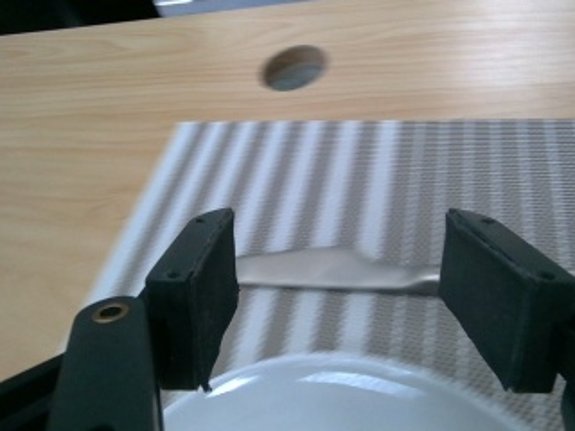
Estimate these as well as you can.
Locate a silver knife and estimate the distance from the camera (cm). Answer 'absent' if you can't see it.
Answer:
347,270, 17.5 centimeters
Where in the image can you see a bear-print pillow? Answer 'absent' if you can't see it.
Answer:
absent
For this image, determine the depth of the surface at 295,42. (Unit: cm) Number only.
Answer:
28.7
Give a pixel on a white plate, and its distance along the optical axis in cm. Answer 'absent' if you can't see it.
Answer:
329,381, 14.6 centimeters
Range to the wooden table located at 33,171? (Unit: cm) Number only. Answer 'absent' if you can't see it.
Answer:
29.1
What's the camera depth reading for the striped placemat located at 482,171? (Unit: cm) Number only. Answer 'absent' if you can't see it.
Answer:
18.4
